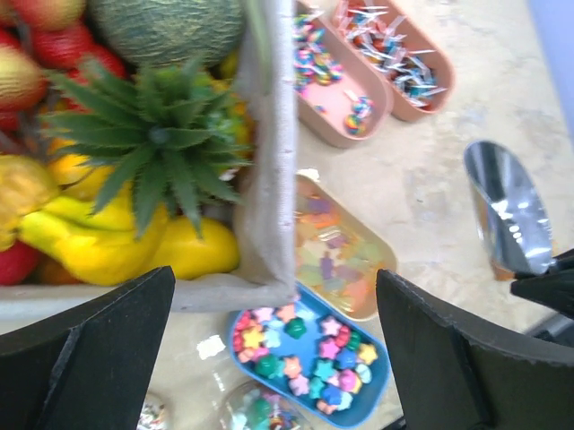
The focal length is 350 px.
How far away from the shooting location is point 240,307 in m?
0.21

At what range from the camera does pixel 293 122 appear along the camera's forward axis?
0.756 feet

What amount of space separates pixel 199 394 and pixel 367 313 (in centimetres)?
20.2

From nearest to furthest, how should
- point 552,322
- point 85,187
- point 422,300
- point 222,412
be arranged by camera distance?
point 422,300
point 85,187
point 222,412
point 552,322

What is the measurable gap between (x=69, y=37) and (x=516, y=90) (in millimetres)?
647

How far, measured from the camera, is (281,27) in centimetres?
23.3

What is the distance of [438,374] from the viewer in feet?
0.29

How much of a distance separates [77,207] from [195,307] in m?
0.09

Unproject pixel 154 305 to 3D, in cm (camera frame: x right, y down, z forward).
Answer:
(-5.0, 3.2, 12.6)

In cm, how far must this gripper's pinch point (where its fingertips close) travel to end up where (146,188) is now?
8.3

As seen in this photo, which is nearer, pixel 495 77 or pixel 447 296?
pixel 447 296

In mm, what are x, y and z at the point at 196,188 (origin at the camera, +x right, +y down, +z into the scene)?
(-54, -16, 196)

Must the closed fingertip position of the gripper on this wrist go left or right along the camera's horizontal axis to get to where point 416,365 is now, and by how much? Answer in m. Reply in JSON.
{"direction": "right", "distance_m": 0.044}

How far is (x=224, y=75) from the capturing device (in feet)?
1.04

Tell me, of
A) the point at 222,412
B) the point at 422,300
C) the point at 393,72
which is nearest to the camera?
the point at 422,300

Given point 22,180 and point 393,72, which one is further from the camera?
point 393,72

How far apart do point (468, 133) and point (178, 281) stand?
1.616 ft

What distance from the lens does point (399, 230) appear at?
0.47 metres

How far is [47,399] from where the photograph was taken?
0.231 ft

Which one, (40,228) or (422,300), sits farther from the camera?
(40,228)

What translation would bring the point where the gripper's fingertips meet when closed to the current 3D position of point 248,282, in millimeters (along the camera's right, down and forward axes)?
(-21, 18, 83)

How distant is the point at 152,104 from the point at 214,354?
290 mm

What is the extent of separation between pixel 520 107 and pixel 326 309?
49.6cm

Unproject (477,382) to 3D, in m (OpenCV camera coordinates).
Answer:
(0.037, 0.033, 0.070)

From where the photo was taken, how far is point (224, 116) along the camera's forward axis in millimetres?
235

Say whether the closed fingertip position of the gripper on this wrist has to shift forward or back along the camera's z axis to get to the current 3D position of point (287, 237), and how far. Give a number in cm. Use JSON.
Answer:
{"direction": "forward", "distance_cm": 7.2}

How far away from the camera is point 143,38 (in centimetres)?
24.4
